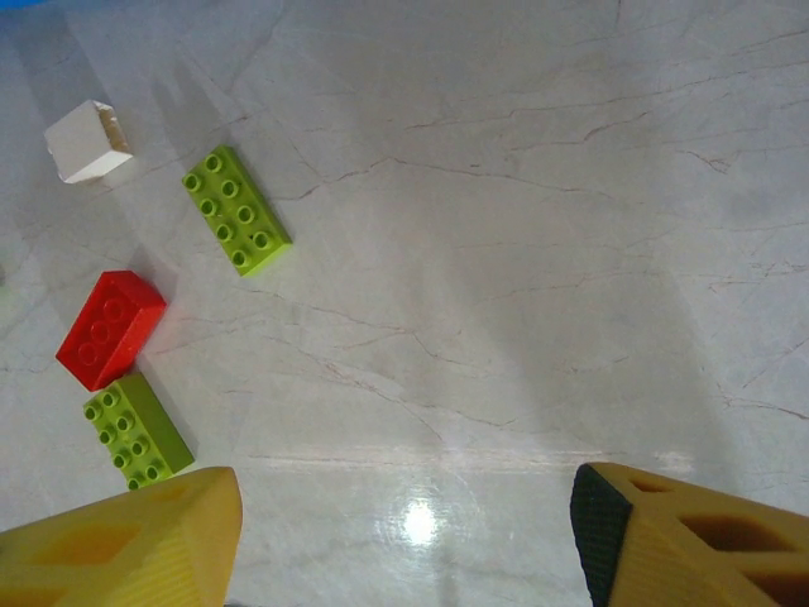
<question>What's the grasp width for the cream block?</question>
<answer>It's about 4 cm across.</answer>
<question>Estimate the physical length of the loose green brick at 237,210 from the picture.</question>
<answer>Maybe 6 cm.</answer>
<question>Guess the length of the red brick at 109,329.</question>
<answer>It comes to about 7 cm.</answer>
